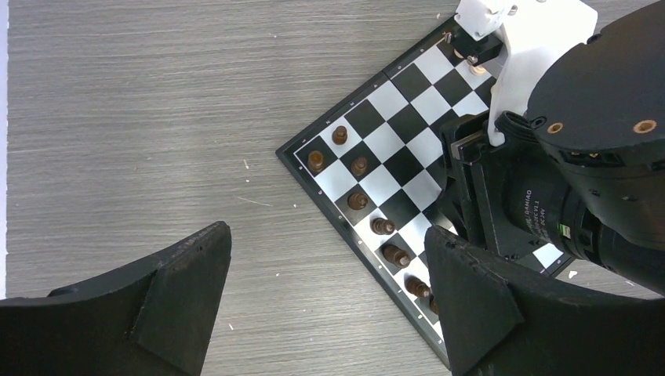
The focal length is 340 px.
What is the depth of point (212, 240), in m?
0.13
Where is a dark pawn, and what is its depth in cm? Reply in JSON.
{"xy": [395, 254], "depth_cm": 31.6}
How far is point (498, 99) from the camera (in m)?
0.17
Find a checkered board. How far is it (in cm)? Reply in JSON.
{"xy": [426, 90], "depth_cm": 35.6}
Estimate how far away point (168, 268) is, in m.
0.09
